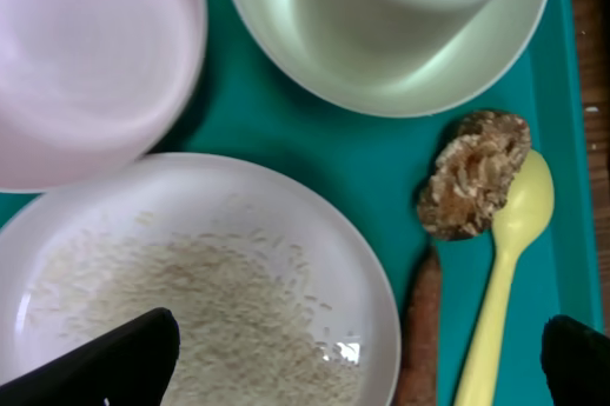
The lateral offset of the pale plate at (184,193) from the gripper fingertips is 7.8 cm left.
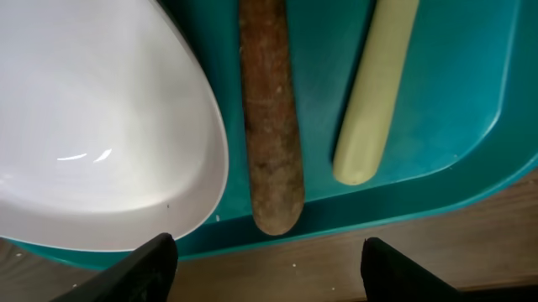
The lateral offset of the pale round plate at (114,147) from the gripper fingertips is 7.5 cm left.
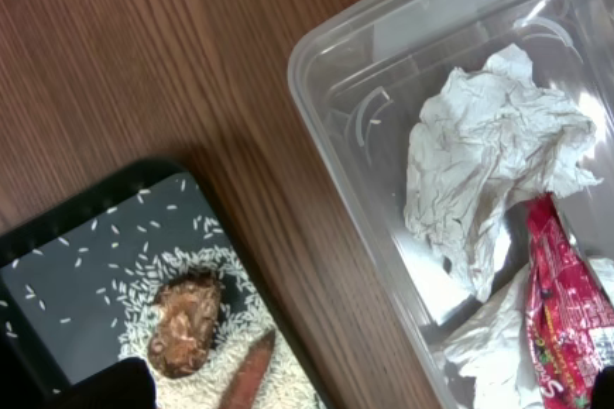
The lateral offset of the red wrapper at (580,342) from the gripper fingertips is 12.4 cm right.
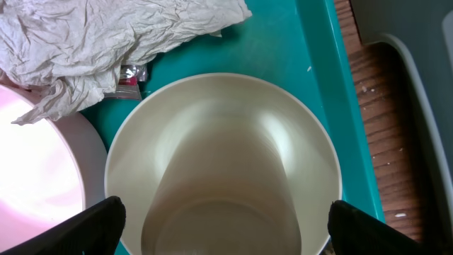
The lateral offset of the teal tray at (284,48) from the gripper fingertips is 3.7 cm right.
